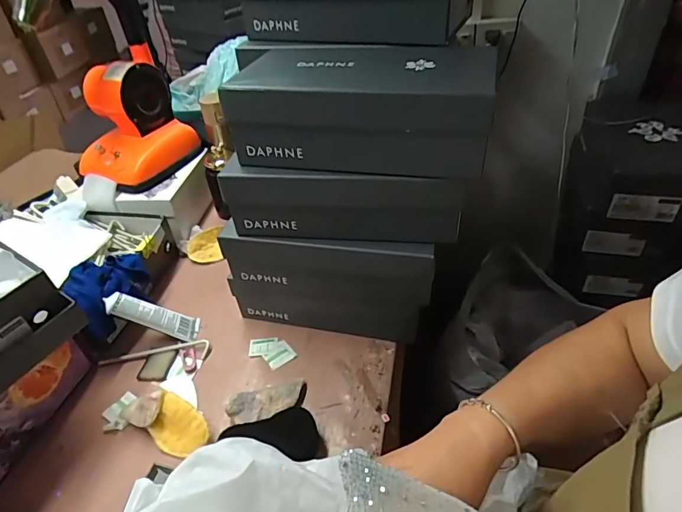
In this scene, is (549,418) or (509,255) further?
(509,255)

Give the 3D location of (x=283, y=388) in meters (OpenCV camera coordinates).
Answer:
(-0.081, 0.185, 0.613)

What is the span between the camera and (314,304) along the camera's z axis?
0.663m

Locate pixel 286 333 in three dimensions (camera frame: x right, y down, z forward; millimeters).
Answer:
(-89, 125, 707)

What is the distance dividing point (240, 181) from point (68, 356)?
369mm

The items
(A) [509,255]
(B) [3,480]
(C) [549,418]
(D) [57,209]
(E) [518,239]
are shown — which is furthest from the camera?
(E) [518,239]

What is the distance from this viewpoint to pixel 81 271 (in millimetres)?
683

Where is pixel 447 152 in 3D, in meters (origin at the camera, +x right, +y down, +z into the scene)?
(0.114, -0.111, 0.466)

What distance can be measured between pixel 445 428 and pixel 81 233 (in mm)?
743

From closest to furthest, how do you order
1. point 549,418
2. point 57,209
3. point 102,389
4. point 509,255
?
point 549,418 → point 102,389 → point 57,209 → point 509,255

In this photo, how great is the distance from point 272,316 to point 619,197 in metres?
0.610

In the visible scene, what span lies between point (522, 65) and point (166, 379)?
0.802 meters

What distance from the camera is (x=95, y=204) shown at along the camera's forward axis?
33.30 inches

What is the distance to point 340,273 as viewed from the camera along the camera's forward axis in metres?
0.596

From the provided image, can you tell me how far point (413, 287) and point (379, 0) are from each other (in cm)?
35.9

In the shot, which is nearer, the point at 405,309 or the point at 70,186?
the point at 405,309

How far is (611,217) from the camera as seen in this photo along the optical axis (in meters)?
0.766

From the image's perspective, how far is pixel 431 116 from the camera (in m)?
0.439

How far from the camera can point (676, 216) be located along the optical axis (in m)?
0.728

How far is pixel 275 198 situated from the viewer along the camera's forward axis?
1.785ft

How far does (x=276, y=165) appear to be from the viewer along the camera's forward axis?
530mm

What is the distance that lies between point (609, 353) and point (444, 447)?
0.164 m
